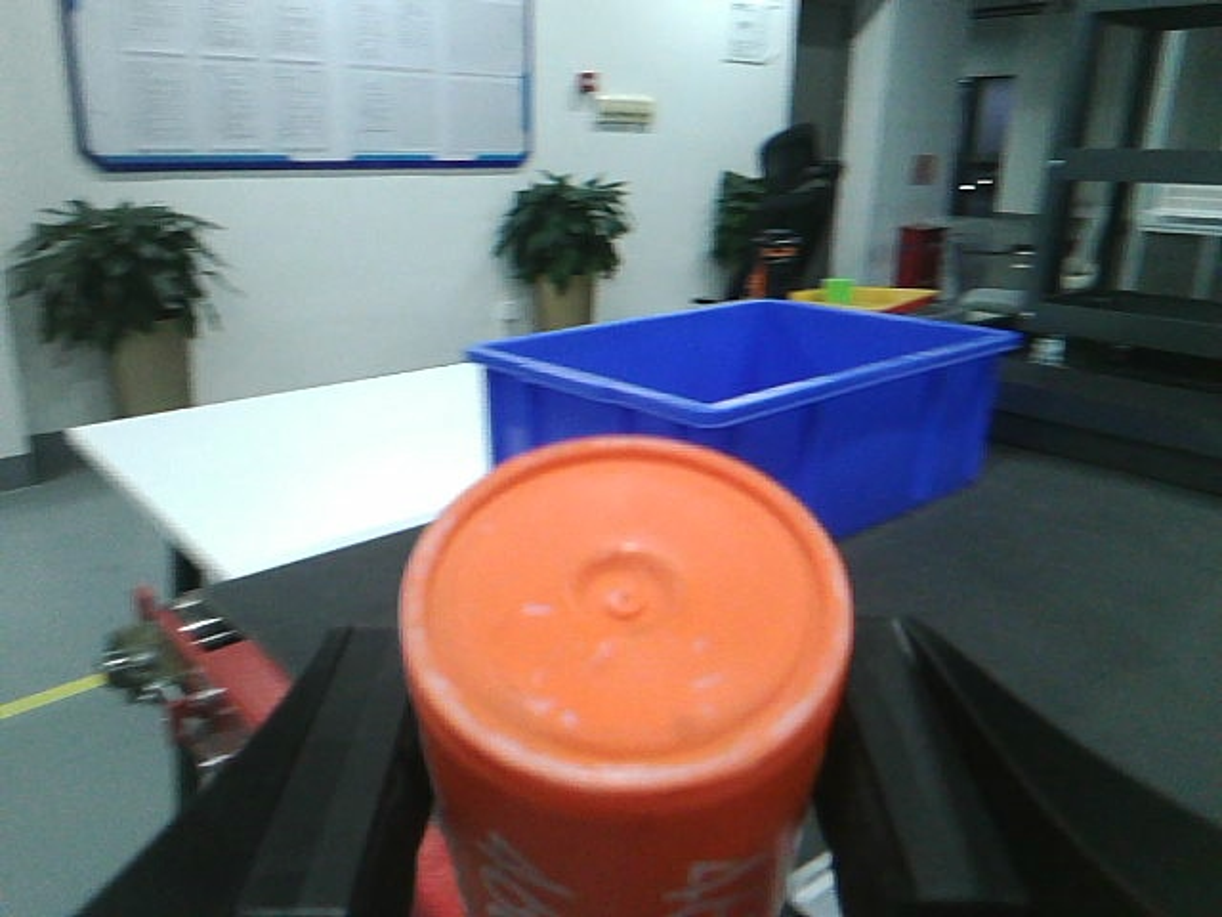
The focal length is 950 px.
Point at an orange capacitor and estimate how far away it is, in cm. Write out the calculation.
Pixel: (629, 652)
Opposite edges: (405, 677), (846, 677)
Apparent size = 846 - 405 = 441 px
True size ≈ 4.2 cm
Distance from the camera = focal length · true size / apparent size = 950 · 4.2 / 441 = 9.0 cm
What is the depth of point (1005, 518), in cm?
93.5
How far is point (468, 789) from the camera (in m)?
0.089
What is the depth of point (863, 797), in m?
0.088
